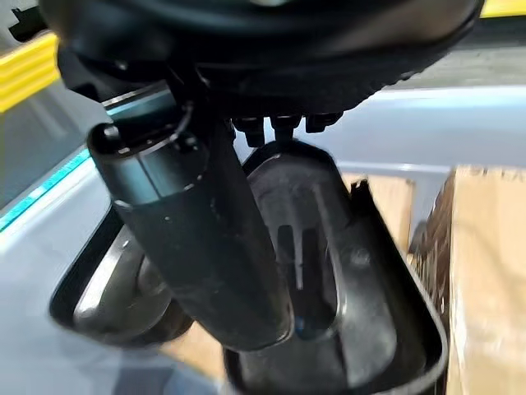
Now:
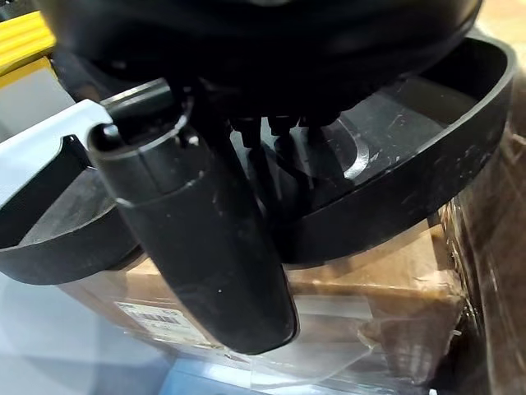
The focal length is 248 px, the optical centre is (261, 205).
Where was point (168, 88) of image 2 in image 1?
on the gripper
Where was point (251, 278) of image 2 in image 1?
on the gripper
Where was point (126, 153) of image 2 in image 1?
on the gripper
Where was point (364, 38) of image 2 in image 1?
on the gripper
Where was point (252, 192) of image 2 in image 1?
on the gripper
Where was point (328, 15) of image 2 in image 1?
on the gripper
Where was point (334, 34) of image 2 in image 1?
on the gripper
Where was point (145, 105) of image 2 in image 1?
on the gripper
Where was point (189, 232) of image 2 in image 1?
on the gripper
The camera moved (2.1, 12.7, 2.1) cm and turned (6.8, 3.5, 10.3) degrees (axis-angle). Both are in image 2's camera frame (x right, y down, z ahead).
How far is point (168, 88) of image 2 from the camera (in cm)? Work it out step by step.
In image 1: it moves with the camera, so can't triangulate
Estimated depth ~ 5.0 cm
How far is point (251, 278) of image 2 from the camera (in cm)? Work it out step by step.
In image 1: it moves with the camera, so can't triangulate
Estimated depth ~ 7.2 cm
